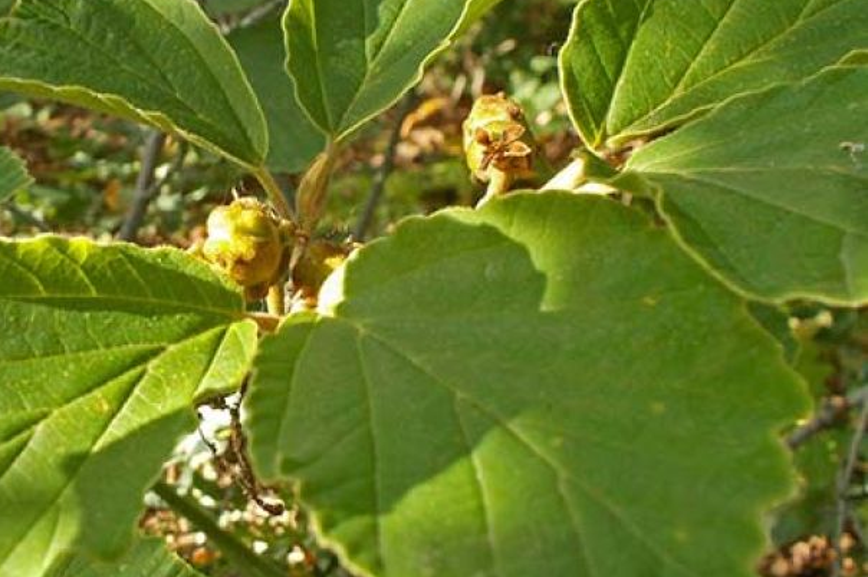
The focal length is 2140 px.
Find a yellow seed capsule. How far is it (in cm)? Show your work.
Location: (246, 243)
Opposite edges: (226, 207), (269, 286)
Size in pixels = √((269 − 226)² + (286 − 207)²) = 90 px
True size ≈ 1.1 cm
Depth = focal length × true size ÷ size in pixels = 2140 × 1.1 ÷ 90 = 26.2 cm
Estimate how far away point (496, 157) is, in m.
0.266
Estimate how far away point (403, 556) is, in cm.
21.1
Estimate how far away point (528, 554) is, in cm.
20.8
